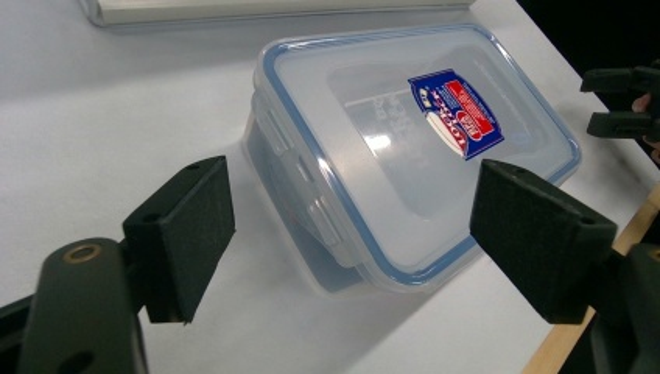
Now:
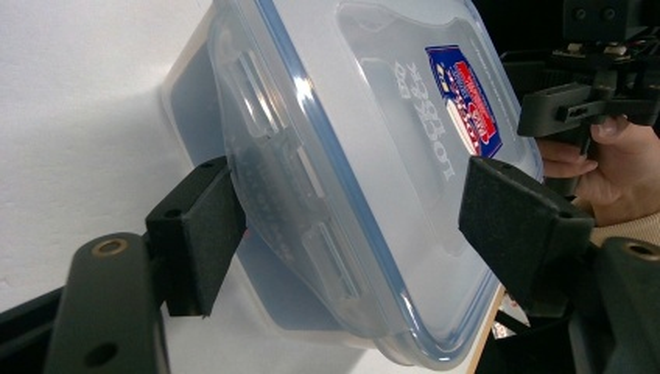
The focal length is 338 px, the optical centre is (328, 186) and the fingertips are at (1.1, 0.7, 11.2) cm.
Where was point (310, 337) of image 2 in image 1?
[350, 297]
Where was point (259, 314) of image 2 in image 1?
[312, 282]
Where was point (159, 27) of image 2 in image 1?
[242, 102]
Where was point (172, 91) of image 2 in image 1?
[247, 139]
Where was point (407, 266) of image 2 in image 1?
[376, 222]
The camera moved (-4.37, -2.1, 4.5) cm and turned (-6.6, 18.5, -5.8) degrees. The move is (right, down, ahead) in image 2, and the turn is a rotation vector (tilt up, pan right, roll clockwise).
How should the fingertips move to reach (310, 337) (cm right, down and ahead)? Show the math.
Same point in image 1: (350, 297)
Lens distortion: small
Corrected for the turn = (350, 297) rotated by (6.6, -18.5, 5.8) degrees = (230, 254)
Disparity in y = 254 - 337 = -83 px
Pixels from centre = 254 - 186 = 68 px
Depth = (focal length * move down - pixels from centre * move ahead) / disparity = (338 * (-2.1) - 68 * 4.5) / (-83) = (-709.8 - 306) / (-83) = -1015.8 / (-83) = 12.2 cm
Right of the camera = (x - centre x) * depth / focal length = (310 - 328) * 12.2 / 338 = -0.6 cm
Down from the camera = (y - centre y) * depth / focal length = (337 - 186) * 12.2 / 338 = 5.5 cm
Offset = (right, down, depth) - fingertips = (-0.6, 5.5, 12.2) - (1.1, 0.7, 11.2) = (-1.7, 4.8, 1.0) cm
Between the fingers? no
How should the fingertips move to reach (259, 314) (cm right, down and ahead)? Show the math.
Same point in image 1: (312, 282)
Lens distortion: small
Corrected for the turn = (312, 282) rotated by (6.6, -18.5, 5.8) degrees = (190, 238)
Disparity in y = 238 - 314 = -76 px
Pixels from centre = 238 - 186 = 52 px
Depth = (focal length * move down - pixels from centre * move ahead) / disparity = (338 * (-2.1) - 52 * 4.5) / (-76) = (-709.8 - 234) / (-76) = -943.8 / (-76) = 12.4 cm
Right of the camera = (x - centre x) * depth / focal length = (259 - 328) * 12.4 / 338 = -2.5 cm
Down from the camera = (y - centre y) * depth / focal length = (314 - 186) * 12.4 / 338 = 4.7 cm
Offset = (right, down, depth) - fingertips = (-2.5, 4.7, 12.4) - (1.1, 0.7, 11.2) = (-3.6, 4.0, 1.2) cm
Between the fingers? no
